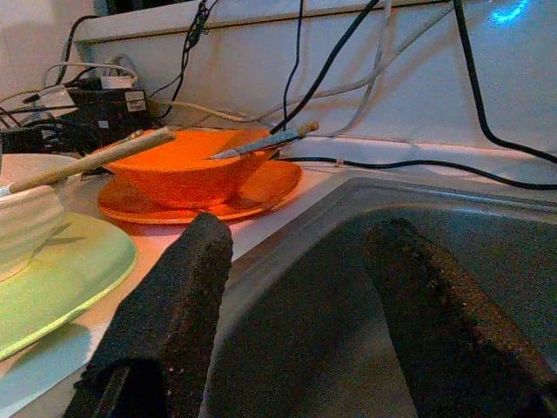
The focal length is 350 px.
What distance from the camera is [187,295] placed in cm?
6.5

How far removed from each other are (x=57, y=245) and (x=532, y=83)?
0.44 m

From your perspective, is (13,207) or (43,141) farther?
(43,141)

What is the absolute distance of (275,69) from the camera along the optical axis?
0.48 metres

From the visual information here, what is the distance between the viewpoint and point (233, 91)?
53.8 cm

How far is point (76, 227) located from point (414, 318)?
26.2cm

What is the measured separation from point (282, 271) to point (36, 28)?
70.0cm

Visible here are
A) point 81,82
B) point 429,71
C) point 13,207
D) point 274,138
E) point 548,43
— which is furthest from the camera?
point 81,82

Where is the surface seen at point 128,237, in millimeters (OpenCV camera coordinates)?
(-108, 23, 250)

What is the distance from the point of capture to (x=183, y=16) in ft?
1.74

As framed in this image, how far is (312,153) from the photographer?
49.3 cm

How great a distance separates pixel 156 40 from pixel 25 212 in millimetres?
504

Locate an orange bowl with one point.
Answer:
(188, 171)

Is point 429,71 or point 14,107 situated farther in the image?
point 14,107

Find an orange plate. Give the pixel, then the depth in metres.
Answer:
[251, 193], 0.357 metres

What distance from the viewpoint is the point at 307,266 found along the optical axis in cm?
26.6

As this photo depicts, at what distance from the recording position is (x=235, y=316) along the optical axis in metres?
0.20

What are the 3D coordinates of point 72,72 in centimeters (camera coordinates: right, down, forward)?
(-40.3, -26.0, 67.9)

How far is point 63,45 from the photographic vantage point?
67.5 cm
